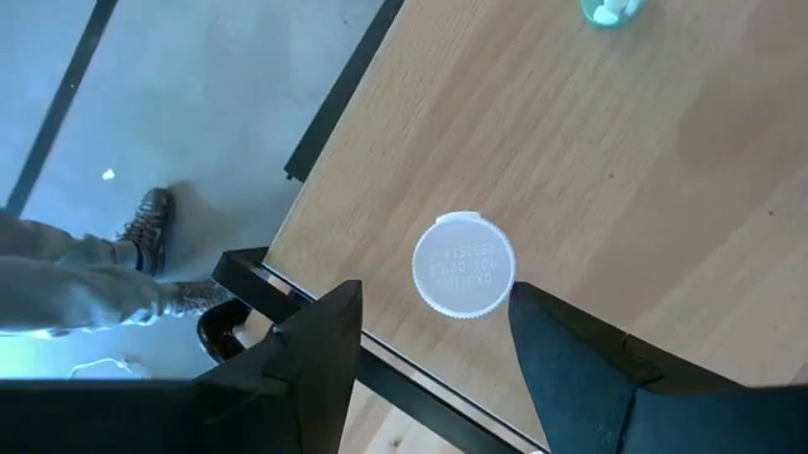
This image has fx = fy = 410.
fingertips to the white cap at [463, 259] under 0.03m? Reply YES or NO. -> YES
